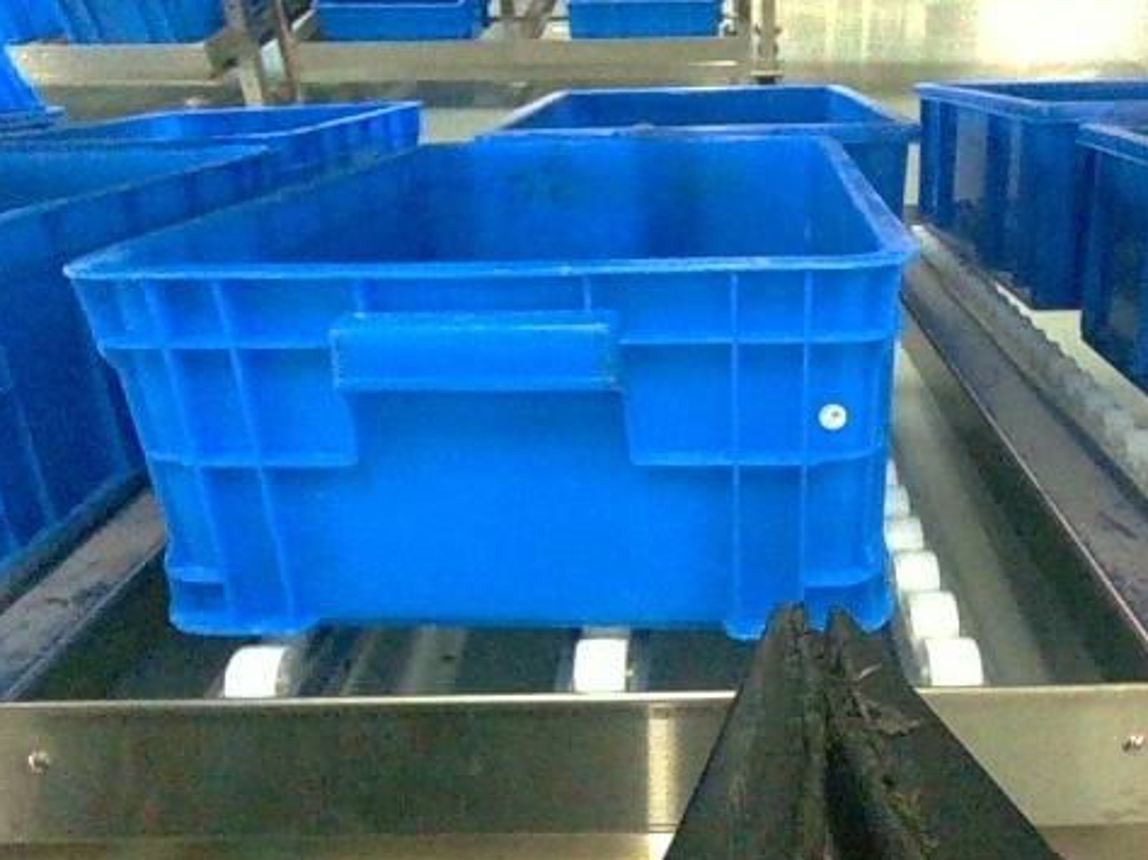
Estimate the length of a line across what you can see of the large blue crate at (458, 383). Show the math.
Actual span: about 29.8 cm
Endpoints: (124, 382), (889, 386)
Apparent span = sqrt((889 - 124)^2 + (386 - 382)^2) = 765 px
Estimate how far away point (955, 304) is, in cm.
80.7
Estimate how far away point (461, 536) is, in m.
0.40
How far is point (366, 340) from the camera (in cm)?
34.6
